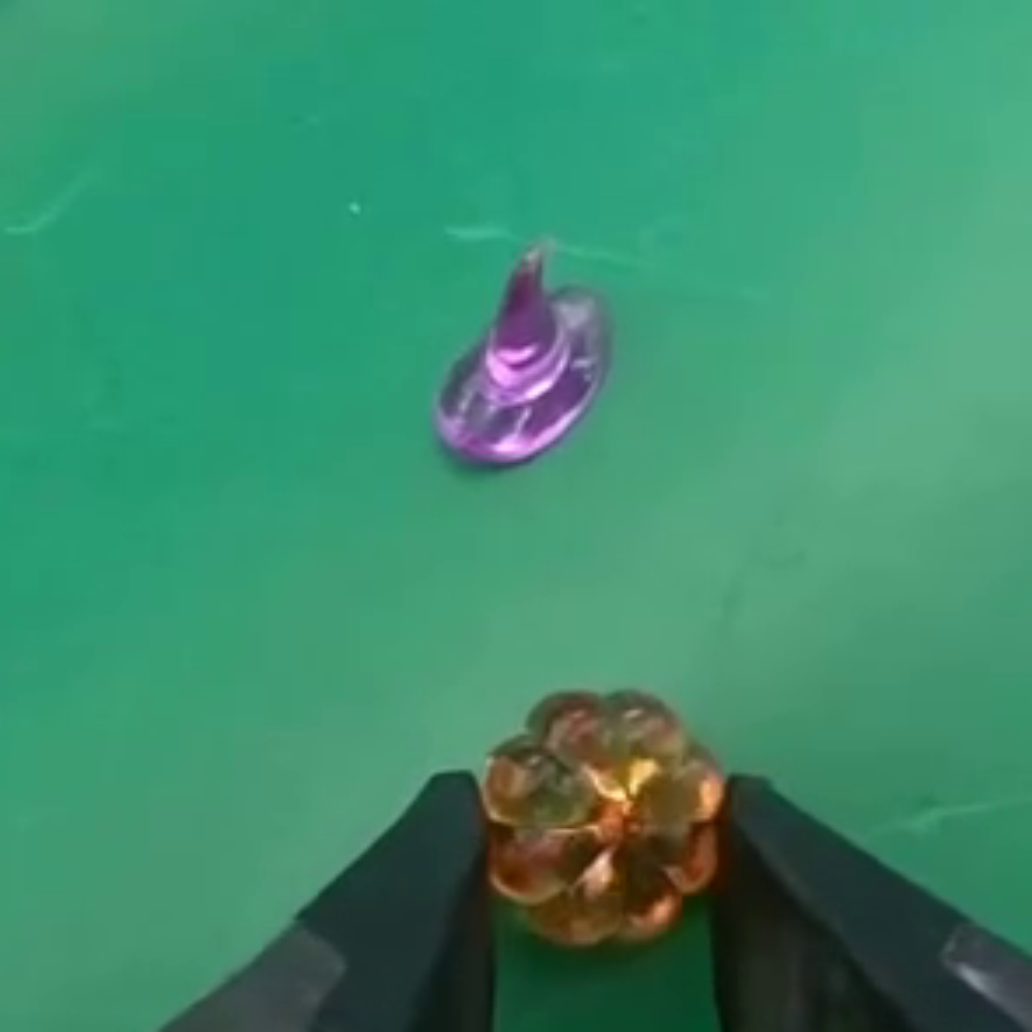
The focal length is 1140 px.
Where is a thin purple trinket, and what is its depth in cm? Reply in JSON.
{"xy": [522, 386], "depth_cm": 12.0}
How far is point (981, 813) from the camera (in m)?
0.10
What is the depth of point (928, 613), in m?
0.11
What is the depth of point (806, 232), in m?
0.12
